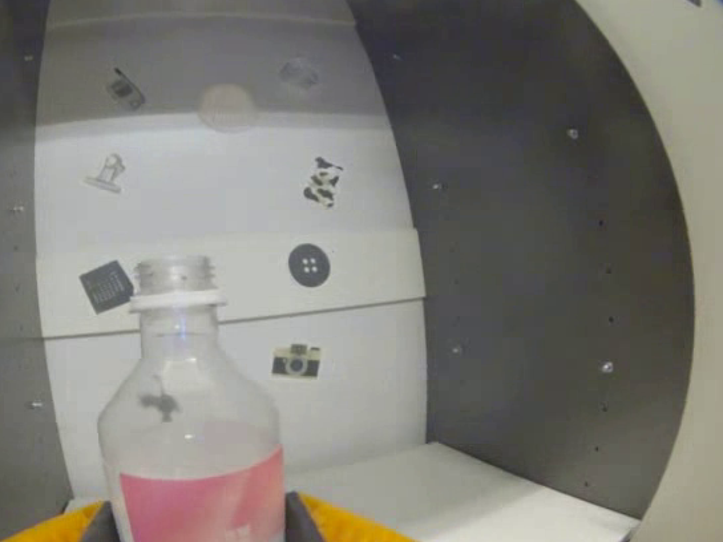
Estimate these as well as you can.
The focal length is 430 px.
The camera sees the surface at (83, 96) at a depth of 31.3cm.
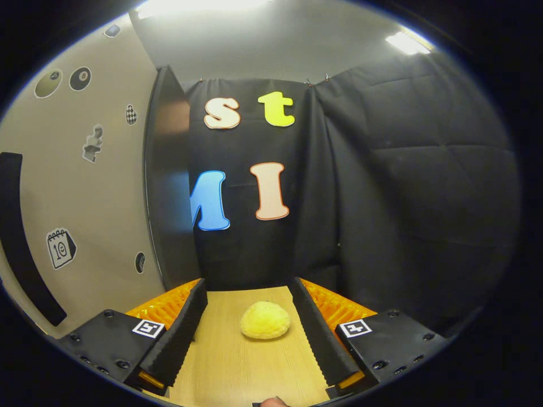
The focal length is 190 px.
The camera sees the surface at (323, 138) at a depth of 88.4cm.
